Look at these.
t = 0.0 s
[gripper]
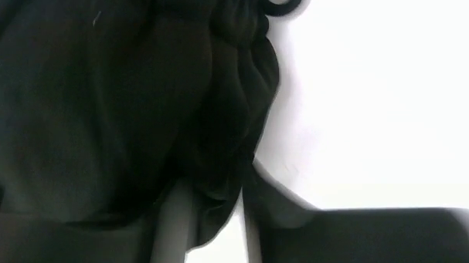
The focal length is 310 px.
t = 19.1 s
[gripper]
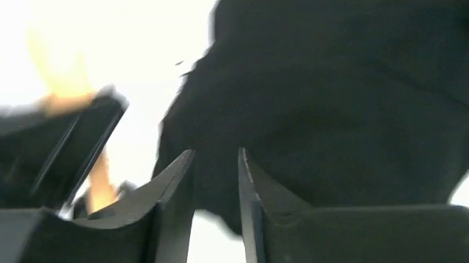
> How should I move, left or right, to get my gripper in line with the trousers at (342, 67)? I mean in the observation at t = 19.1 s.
Right
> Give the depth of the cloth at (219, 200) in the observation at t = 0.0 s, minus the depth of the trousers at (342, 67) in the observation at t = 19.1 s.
-15 cm
